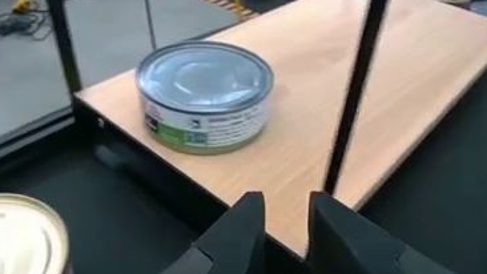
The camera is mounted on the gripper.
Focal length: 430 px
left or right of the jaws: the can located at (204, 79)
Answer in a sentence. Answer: The lateral correction needed for the can located at (204, 79) is to the left.
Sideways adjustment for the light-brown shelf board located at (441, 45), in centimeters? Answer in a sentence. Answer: The lateral move that lines the hand up with the light-brown shelf board located at (441, 45) is 17.6 cm right.
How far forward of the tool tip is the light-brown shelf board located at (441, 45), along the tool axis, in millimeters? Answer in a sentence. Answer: The forward offset of the light-brown shelf board located at (441, 45) from the gripper's fingertips along the approach axis is 319 mm.
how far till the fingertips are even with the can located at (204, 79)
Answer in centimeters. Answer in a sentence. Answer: To be level with the can located at (204, 79), the gripper must still advance 17.1 cm.
